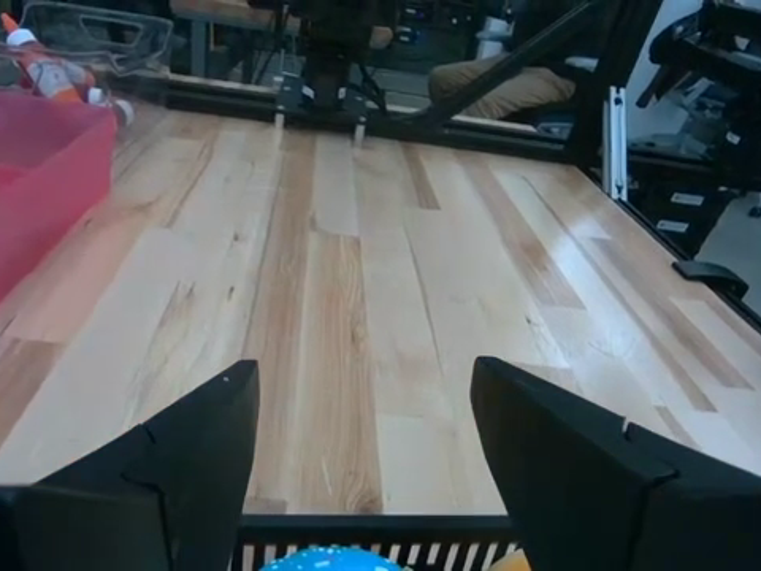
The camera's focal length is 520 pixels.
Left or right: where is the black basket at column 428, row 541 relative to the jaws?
right
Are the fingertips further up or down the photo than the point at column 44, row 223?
Down
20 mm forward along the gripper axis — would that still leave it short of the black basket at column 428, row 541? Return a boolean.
True
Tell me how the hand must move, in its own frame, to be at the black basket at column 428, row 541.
24 mm right, then 81 mm down, then 34 mm forward
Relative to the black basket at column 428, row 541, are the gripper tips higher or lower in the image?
Higher
